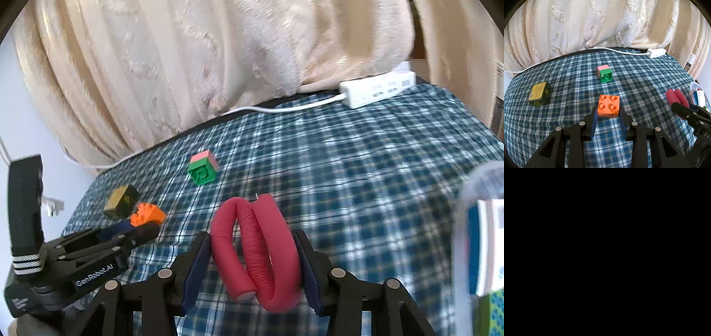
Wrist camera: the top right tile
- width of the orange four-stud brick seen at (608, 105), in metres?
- 0.031 m
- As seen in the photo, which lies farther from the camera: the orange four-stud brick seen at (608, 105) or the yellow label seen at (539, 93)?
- The yellow label
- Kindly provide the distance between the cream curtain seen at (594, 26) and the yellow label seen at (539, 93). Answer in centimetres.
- 33.9 cm
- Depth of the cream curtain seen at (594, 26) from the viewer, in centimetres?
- 27.4 cm
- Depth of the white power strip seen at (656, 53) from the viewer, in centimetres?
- 33.7 cm
